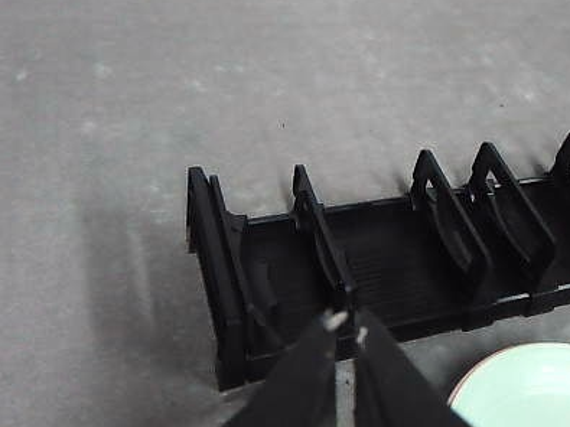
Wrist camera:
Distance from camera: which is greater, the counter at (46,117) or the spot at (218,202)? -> I think the counter at (46,117).
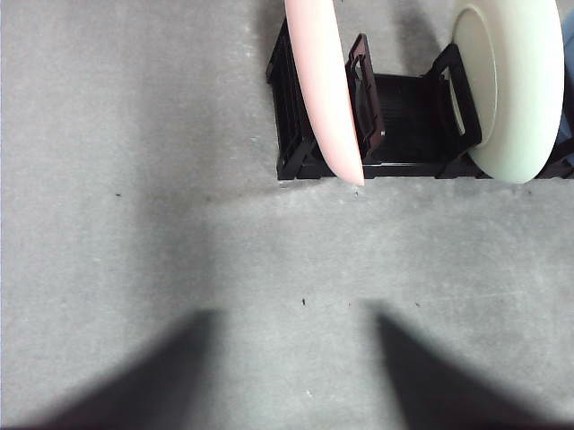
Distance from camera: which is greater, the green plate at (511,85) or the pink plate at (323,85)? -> I think the green plate.
